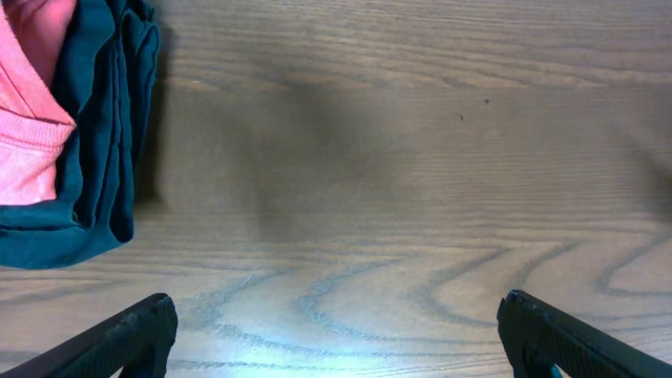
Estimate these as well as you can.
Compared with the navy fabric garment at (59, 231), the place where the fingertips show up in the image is lower.
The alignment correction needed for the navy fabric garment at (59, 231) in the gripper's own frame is 180 mm left and 48 mm down.
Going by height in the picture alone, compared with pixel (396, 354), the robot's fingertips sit higher.
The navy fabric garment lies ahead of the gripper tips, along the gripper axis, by 112 mm.
